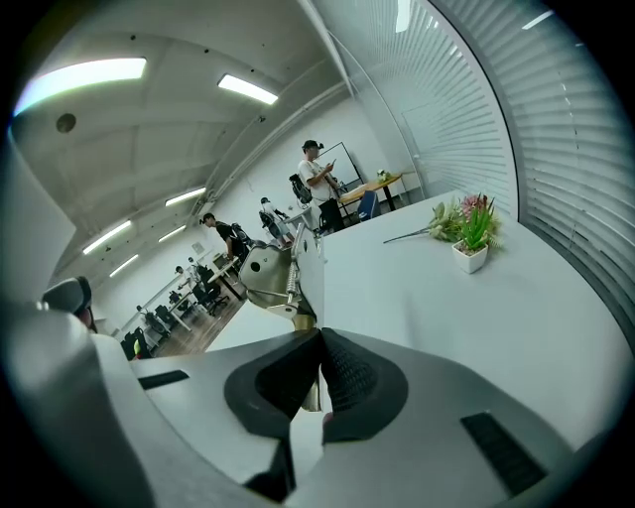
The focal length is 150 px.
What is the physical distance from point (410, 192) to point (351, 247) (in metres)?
1.817

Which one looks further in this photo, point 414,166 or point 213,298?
point 213,298

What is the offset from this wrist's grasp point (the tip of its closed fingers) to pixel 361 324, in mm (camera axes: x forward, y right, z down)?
(158, 86, 77)

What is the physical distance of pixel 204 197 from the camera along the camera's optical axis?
4400mm

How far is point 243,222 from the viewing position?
17.181 feet

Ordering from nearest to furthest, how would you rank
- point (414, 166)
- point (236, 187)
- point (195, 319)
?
1. point (414, 166)
2. point (195, 319)
3. point (236, 187)

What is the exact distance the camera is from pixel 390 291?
0.295 m

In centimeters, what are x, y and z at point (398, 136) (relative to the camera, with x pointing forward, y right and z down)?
(105.3, 71.4, -108.9)

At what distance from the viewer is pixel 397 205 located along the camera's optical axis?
118.31 inches

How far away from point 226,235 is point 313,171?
1854 millimetres

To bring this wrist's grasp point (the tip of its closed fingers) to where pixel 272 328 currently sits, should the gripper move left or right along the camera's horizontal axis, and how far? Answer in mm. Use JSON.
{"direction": "left", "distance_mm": 126}

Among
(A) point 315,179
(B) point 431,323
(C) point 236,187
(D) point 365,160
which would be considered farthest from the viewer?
(C) point 236,187

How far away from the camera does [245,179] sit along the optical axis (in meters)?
4.266

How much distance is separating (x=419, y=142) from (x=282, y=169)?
12.640 ft

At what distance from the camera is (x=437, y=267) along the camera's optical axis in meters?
0.270

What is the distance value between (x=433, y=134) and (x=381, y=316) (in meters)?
0.830

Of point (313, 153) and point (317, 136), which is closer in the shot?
point (313, 153)

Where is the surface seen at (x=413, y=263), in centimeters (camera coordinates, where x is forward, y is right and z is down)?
(32.2, 22.2, 1.7)

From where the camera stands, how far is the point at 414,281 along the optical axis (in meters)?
0.279

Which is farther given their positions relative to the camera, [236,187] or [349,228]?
[236,187]

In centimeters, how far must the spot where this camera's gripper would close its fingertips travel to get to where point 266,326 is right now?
37.0

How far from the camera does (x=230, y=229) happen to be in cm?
246.8

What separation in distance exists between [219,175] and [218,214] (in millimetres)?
1971

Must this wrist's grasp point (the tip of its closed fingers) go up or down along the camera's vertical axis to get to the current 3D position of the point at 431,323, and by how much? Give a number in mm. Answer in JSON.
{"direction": "down", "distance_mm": 52}

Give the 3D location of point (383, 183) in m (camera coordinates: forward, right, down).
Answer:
(1.613, 0.764, -0.878)

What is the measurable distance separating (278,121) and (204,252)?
599.6cm

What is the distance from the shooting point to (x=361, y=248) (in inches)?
20.49
